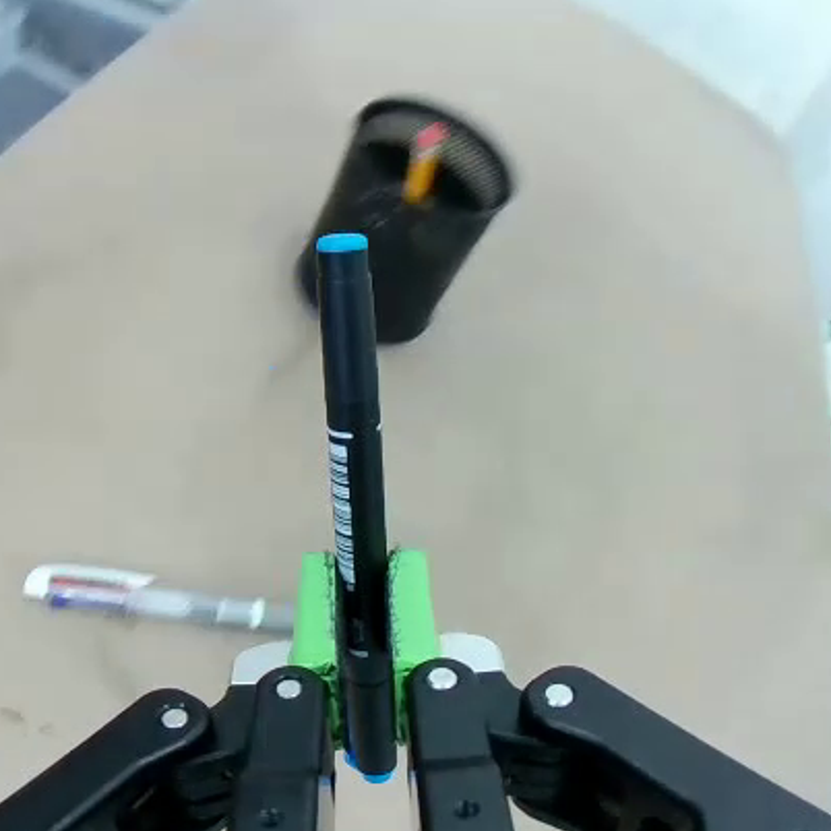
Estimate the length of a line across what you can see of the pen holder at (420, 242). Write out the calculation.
Physical size: about 6.9 cm
Opposite edges: (336, 183), (466, 255)
Size in the image = sqrt((466 - 336)^2 + (255 - 183)^2) = 149 px
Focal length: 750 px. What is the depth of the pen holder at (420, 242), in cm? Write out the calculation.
Distance from the camera = focal length * physical size / size in the image = 750 * 6.9 / 149 = 34.7 cm
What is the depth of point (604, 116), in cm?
61.4
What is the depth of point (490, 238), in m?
0.464
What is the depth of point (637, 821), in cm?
8.3
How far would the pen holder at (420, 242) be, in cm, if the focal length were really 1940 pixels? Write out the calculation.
Distance from the camera = focal length * physical size / size in the image = 1940 * 6.9 / 149 = 89.8 cm
